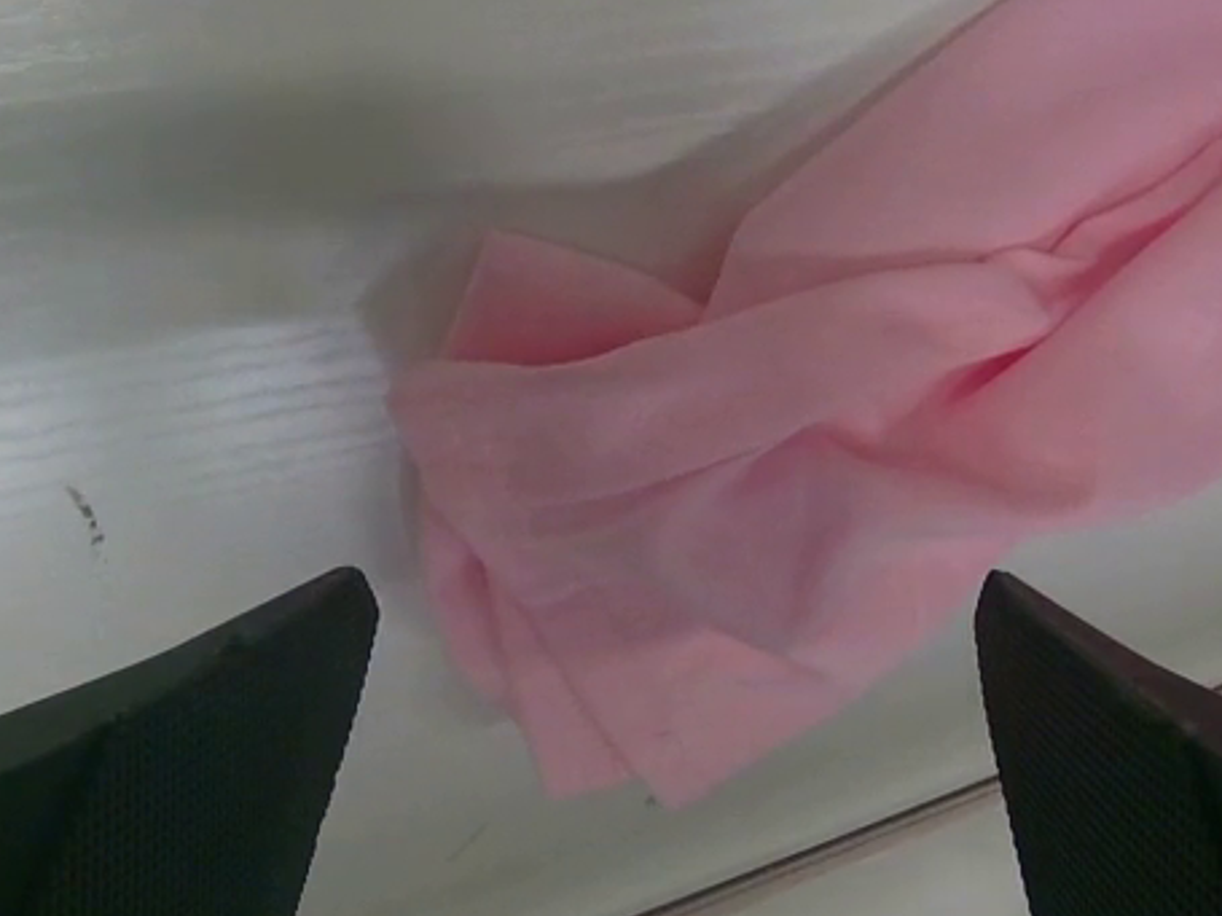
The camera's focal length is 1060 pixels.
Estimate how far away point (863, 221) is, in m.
0.202
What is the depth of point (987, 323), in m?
0.207
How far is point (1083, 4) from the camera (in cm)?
20.9
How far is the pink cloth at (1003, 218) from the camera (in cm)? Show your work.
Physical size ≈ 10.4 cm
Opposite edges: (924, 65), (1149, 502)
Apparent size = √((1149 - 924)² + (502 - 65)²) = 492 px
Distance from the camera = focal length × physical size / apparent size = 1060 × 10.4 / 492 = 22.4 cm
